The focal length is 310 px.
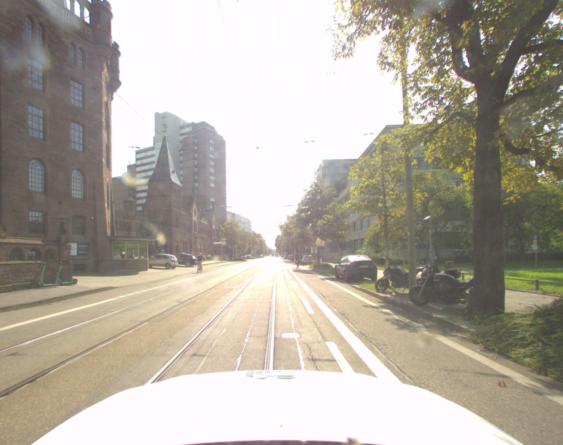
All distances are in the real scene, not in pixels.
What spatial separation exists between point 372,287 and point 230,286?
21.4 ft

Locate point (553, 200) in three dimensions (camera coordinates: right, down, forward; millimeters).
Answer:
(21325, -1619, 25689)

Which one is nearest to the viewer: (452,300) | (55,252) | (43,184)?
(452,300)

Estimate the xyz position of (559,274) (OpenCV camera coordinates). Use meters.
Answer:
(13.61, 2.60, 15.65)

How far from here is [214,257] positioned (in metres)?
70.4

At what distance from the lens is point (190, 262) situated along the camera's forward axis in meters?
39.3

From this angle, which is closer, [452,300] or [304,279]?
[452,300]

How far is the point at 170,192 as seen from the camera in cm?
4462

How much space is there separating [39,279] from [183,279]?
27.1 ft

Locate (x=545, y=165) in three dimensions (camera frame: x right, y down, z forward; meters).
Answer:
(6.68, -1.39, 8.36)

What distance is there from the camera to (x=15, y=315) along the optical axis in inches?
307

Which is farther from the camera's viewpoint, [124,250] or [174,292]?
[124,250]

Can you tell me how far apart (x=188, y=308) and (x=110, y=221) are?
2641 centimetres

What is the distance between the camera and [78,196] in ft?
81.0

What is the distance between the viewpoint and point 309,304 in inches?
357

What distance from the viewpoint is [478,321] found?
659 centimetres

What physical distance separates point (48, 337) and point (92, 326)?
3.17 feet

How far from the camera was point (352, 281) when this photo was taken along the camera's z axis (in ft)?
59.0

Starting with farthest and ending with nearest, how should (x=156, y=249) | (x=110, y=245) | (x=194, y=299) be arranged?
(x=156, y=249) > (x=110, y=245) > (x=194, y=299)

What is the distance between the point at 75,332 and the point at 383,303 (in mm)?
8618

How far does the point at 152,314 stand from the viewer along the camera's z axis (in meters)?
7.65

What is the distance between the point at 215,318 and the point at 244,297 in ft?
11.8

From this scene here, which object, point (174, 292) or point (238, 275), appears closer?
point (174, 292)
